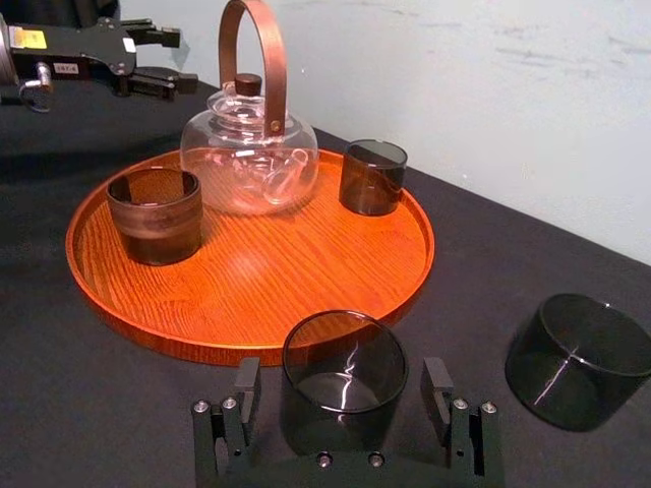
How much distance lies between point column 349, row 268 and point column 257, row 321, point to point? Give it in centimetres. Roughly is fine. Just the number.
10
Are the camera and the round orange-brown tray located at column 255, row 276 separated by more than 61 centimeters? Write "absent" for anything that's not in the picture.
no
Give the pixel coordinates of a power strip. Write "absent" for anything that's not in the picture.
absent
